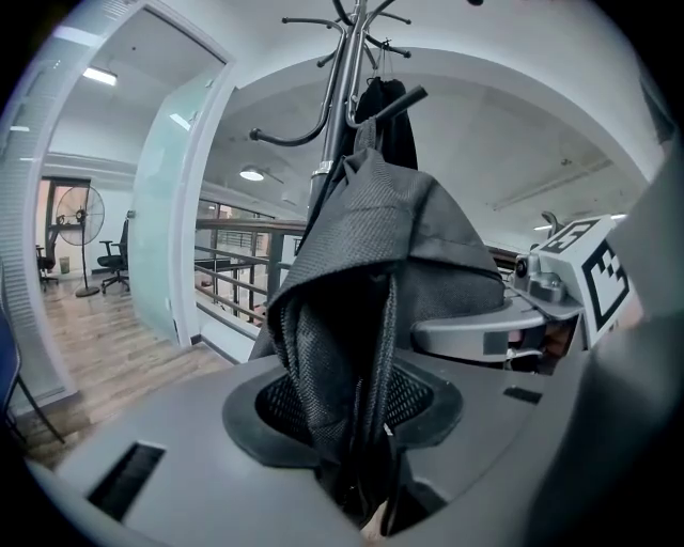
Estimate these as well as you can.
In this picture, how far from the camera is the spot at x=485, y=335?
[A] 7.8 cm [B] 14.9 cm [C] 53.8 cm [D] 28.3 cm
A
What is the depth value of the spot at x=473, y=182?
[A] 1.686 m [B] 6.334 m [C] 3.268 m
C
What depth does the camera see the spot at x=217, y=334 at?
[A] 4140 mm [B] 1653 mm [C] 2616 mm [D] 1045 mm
D
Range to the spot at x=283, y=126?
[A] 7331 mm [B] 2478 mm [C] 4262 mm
B
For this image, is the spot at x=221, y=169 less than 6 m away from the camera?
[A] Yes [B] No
A
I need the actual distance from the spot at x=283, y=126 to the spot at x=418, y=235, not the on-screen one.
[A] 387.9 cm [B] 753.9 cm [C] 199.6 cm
A
